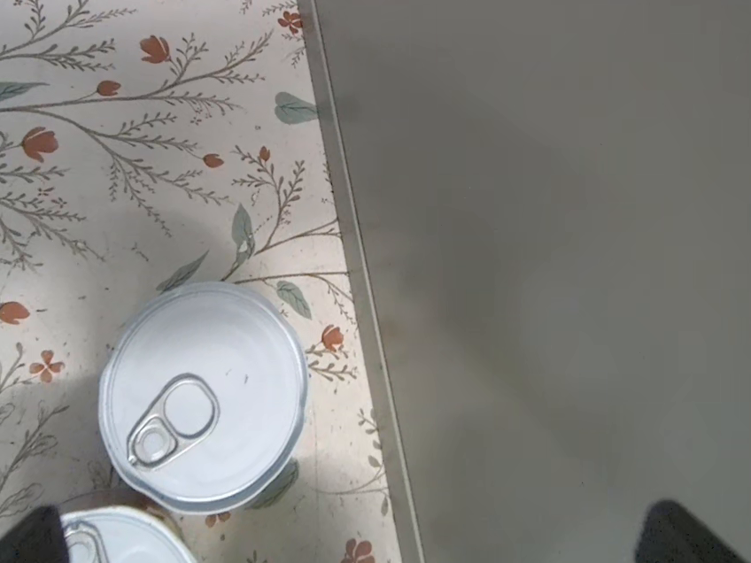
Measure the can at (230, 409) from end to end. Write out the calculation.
Real size ≈ 7.4 cm
Opposite edges: (112, 351), (297, 443)
Size in the image = √((297 − 112)² + (443 − 351)²) = 207 px
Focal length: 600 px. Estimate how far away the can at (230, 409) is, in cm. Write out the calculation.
Depth = focal length × real size ÷ size in the image = 600 × 7.4 ÷ 207 = 21.4 cm
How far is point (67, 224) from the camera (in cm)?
27.5
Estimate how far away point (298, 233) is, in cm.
31.4
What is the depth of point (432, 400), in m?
0.253
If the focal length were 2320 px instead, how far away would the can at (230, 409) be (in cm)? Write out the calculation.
Depth = focal length × real size ÷ size in the image = 2320 × 7.4 ÷ 207 = 82.9 cm
